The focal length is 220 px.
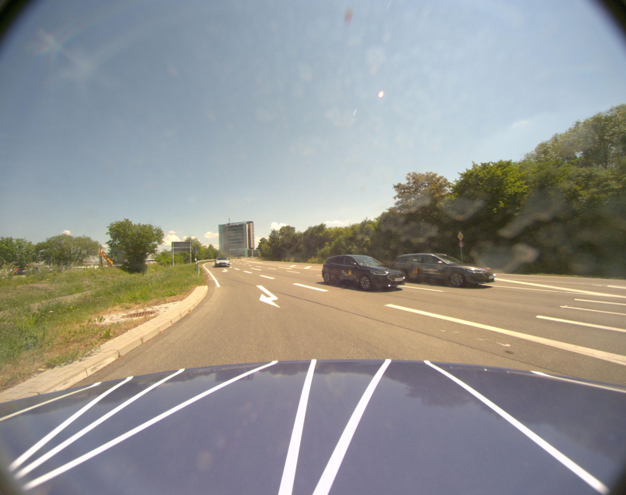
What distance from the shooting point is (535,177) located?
18.0m

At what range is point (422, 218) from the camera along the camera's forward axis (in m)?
21.5

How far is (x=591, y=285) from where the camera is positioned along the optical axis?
416 inches

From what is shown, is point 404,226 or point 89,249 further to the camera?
point 89,249

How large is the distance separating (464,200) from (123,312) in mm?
26167

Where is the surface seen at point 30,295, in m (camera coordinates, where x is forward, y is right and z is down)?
(12.32, -15.91, 2.57)

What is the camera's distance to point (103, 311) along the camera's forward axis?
659cm

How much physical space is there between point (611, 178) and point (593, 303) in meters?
14.6

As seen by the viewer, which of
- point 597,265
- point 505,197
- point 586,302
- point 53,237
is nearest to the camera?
point 586,302

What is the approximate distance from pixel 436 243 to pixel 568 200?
10021 millimetres

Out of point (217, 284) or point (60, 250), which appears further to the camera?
point (60, 250)

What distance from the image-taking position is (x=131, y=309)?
6.90 meters

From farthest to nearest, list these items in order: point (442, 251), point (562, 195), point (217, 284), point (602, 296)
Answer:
point (442, 251) > point (562, 195) > point (217, 284) > point (602, 296)

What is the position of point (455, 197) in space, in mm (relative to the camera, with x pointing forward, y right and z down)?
(23263, 14993, -5523)

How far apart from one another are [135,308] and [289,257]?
1998 inches

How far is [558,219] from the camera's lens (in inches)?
693

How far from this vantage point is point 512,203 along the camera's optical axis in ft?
56.5

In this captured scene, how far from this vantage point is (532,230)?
17920 millimetres

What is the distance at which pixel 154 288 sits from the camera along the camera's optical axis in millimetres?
8678

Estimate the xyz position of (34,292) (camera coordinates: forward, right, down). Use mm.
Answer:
(13257, -16844, 2534)

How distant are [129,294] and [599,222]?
26.3m

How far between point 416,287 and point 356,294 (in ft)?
11.8

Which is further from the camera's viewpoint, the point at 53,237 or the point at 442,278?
the point at 53,237
